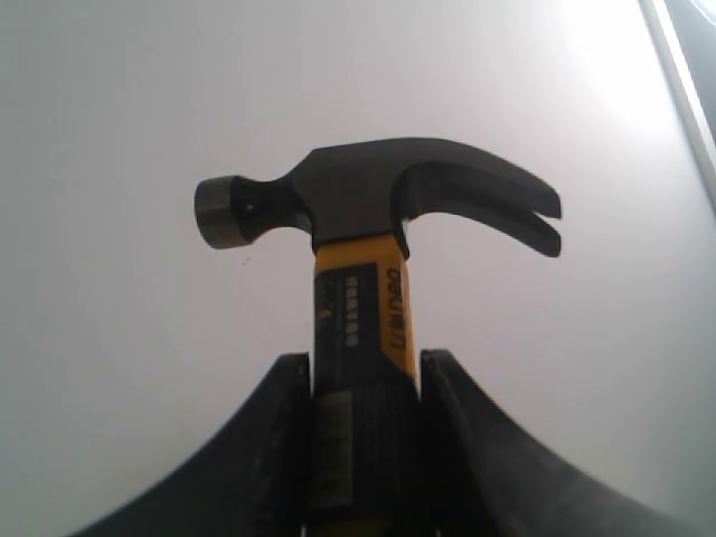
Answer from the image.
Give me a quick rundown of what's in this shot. A claw hammer with a black and orange handle is held up between two dark gripper fingers against a plain pale grey background.
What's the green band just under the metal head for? That band is orange, not green.
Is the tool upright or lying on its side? It's upright, with the head at the top.
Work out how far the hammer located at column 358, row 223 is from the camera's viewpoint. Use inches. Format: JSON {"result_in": 4.9}
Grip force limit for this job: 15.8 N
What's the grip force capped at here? Grip force is capped at 15.8 N.
